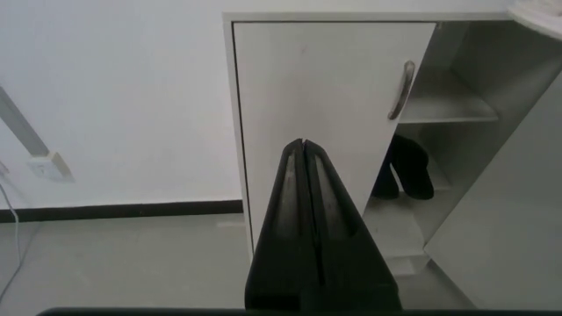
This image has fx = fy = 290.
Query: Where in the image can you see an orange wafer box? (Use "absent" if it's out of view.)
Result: absent
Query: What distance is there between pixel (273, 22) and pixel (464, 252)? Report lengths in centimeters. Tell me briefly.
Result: Around 76.8 cm, point to point.
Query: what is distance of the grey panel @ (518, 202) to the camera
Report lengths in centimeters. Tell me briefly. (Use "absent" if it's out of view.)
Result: Around 59.5 cm.
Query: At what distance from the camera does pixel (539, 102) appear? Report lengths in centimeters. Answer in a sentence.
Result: It's about 51.6 cm away.
